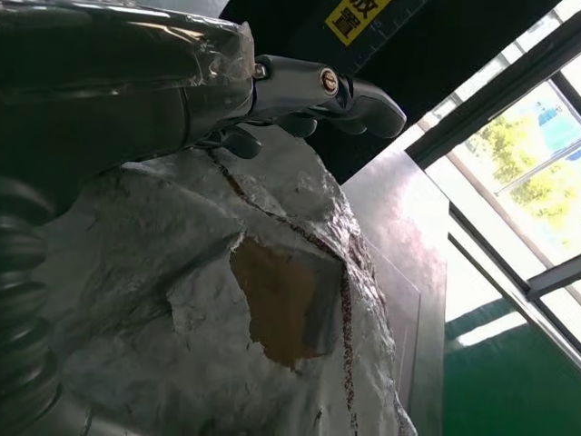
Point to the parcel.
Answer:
[191,301]

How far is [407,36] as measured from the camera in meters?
0.244

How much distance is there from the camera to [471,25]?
0.229 m

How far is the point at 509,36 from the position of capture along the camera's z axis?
224 millimetres

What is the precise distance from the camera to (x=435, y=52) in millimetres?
242
